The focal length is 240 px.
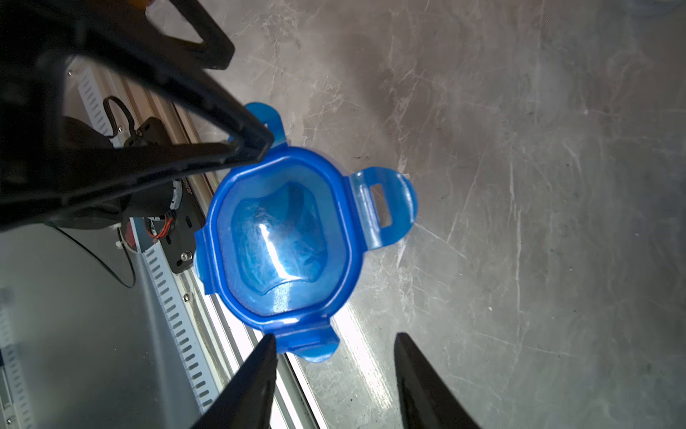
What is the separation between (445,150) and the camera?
23.3 cm

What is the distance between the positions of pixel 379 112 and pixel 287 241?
18.9 centimetres

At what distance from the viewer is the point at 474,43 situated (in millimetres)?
229

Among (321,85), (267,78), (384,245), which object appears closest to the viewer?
(384,245)

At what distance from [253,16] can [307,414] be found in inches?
17.49

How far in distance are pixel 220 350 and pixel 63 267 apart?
12.56 inches

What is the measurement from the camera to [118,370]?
34.8 cm

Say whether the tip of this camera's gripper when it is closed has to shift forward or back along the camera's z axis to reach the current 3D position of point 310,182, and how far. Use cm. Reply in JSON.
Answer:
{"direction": "forward", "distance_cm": 1.7}

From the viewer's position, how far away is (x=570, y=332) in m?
0.202

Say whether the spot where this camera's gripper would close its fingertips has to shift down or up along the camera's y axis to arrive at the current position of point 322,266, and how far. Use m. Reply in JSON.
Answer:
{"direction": "up", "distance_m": 0.026}

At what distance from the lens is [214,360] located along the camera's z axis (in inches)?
11.83

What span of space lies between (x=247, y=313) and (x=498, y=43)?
0.293m

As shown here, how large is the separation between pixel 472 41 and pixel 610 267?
0.716 ft

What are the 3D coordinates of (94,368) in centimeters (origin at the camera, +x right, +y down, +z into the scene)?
(-36.3, 22.5, 36.2)

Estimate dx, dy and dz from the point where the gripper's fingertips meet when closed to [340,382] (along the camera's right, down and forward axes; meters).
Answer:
(0.005, 0.121, 0.161)

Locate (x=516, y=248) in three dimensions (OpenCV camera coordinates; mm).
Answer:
(162, 33, 214)

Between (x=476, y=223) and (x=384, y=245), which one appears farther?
(x=476, y=223)

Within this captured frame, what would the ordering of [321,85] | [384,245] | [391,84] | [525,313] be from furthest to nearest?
[321,85] → [391,84] → [525,313] → [384,245]

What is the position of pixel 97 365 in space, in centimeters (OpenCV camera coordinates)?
(-35.7, 22.0, 36.0)

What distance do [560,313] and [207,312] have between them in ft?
1.224

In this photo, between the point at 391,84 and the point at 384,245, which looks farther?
the point at 391,84

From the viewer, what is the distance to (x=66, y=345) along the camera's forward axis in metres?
0.381

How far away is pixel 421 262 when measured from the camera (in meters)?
0.237

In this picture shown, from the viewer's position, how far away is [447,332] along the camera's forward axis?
228 mm

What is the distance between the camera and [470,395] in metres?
0.221

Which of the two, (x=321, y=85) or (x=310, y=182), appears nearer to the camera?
(x=310, y=182)

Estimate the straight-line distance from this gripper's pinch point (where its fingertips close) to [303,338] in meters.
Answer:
0.023
